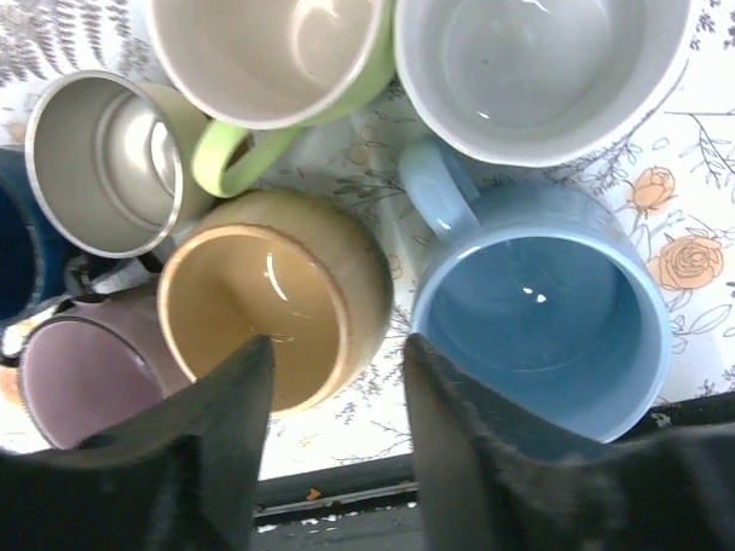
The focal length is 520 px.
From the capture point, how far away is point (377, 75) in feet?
0.591

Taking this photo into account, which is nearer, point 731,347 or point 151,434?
point 151,434

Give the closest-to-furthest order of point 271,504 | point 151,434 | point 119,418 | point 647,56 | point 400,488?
point 151,434
point 647,56
point 119,418
point 400,488
point 271,504

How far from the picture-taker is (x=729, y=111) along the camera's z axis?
0.233 m

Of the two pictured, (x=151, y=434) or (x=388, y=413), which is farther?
(x=388, y=413)

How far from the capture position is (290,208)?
21.5cm

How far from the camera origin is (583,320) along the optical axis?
0.871 ft

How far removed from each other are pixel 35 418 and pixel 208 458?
9.46 inches

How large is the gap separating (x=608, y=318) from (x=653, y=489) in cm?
24.2

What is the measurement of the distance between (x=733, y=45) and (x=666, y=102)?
0.101ft

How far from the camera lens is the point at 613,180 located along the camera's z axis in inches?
9.87

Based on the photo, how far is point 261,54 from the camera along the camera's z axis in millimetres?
230

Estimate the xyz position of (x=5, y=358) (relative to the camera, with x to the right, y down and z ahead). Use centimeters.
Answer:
(-19.9, 4.5, 27.3)

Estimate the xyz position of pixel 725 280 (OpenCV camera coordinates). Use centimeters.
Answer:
(16.7, 0.3, 25.2)

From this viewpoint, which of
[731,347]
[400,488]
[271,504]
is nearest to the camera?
[731,347]

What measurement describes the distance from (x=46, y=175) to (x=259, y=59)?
0.110 metres

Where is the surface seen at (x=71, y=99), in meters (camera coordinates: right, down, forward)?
(-0.132, -0.078, 0.225)

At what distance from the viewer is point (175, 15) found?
178 millimetres

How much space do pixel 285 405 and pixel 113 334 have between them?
88 mm

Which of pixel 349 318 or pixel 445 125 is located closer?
pixel 445 125

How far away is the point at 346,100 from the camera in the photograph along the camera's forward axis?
17.7 cm

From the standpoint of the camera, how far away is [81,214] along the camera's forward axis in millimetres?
240

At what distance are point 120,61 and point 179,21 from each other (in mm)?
135
